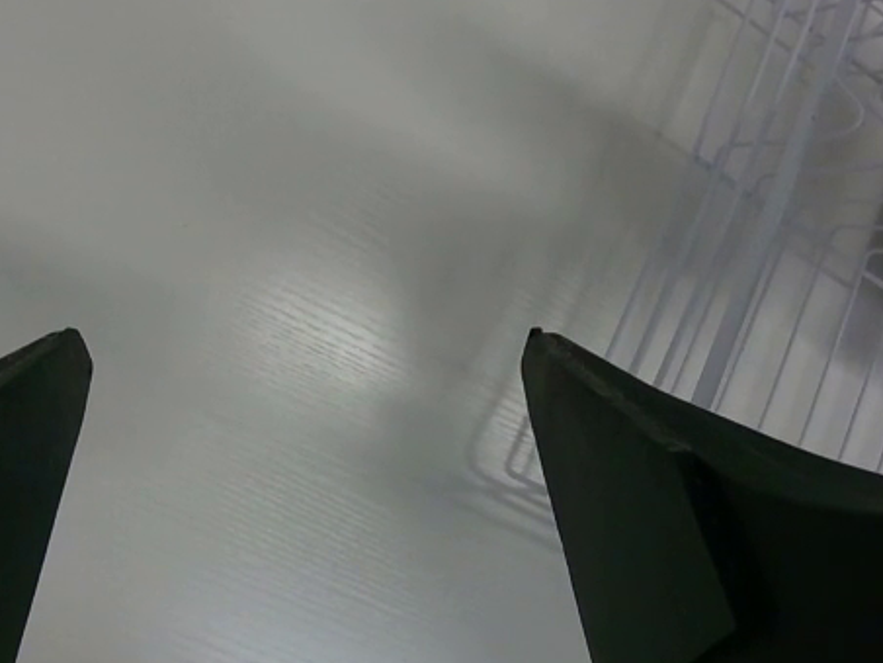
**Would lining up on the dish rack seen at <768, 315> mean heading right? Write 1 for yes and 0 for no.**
1

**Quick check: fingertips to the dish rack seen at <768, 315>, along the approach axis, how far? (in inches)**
6.9

